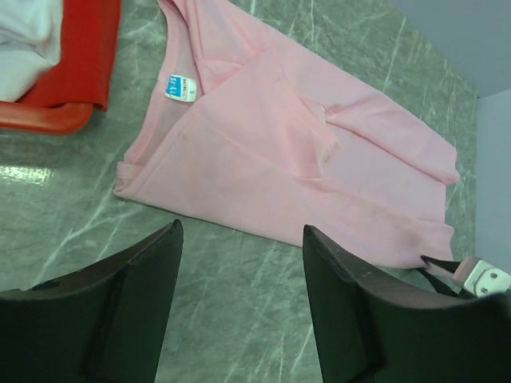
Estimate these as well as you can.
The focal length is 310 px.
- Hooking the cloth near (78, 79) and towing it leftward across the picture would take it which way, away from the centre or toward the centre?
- away from the centre
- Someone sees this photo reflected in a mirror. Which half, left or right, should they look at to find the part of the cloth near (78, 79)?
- right
